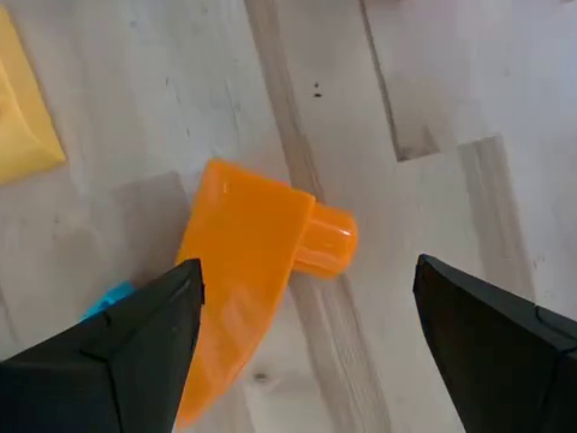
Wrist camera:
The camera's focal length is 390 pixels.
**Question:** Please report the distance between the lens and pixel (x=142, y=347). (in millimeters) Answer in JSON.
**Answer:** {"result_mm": 68}

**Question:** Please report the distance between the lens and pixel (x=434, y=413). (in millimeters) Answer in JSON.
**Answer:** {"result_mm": 171}

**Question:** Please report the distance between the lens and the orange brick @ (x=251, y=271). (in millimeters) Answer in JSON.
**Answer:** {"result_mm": 132}

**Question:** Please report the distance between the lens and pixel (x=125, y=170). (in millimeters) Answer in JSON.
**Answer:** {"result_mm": 159}

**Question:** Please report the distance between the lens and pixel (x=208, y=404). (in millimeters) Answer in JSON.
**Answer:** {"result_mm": 139}

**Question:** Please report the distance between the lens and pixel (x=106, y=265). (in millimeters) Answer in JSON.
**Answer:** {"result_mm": 163}

